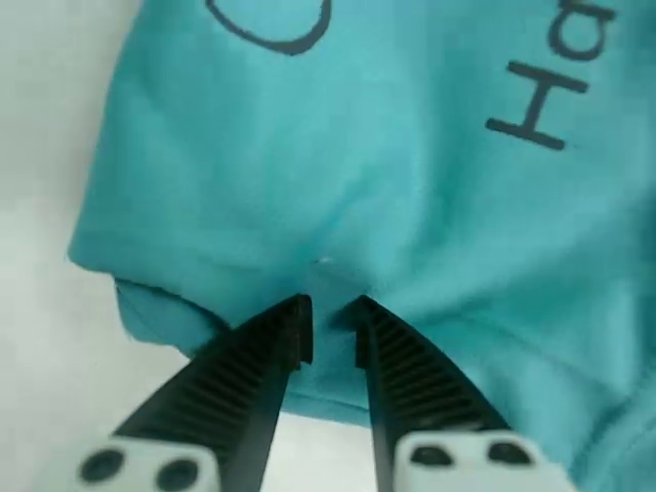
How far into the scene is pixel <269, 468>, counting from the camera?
approximately 7.6 inches
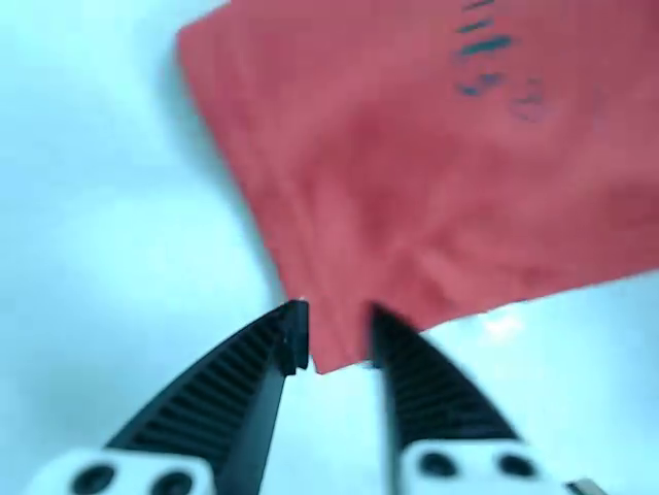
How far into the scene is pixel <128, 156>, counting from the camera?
approximately 6.1 inches
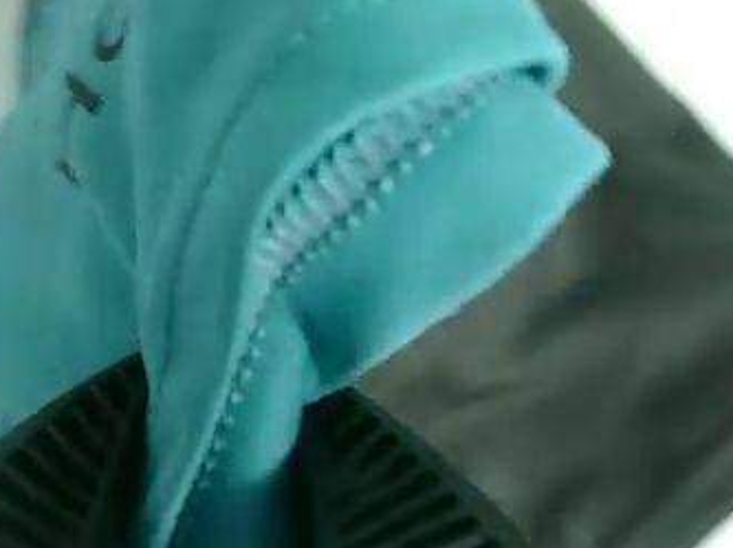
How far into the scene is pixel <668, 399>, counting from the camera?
approximately 11.9 inches
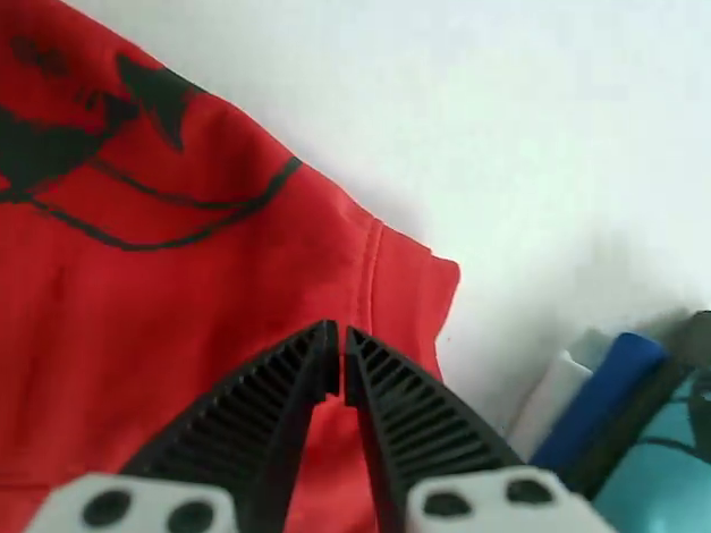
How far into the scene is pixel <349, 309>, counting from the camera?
approximately 7.2 inches
